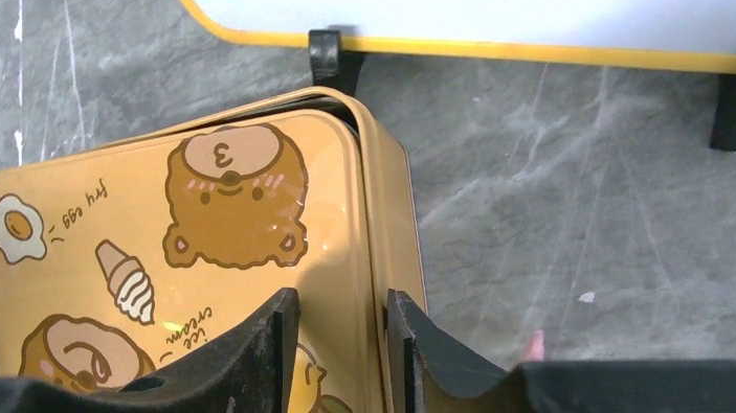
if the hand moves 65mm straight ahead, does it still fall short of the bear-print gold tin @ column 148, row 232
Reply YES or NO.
NO

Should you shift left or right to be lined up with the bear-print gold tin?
From what I can see, left.

